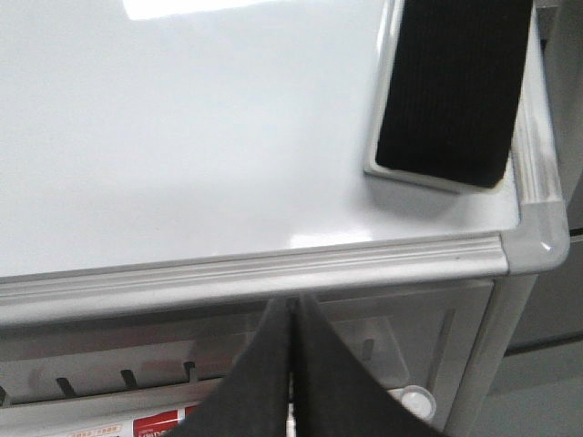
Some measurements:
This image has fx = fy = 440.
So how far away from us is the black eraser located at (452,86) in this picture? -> 6.9 inches.
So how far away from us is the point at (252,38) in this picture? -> 7.7 inches.
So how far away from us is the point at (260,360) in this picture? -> 3.3 inches.
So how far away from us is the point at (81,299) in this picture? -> 7.0 inches.
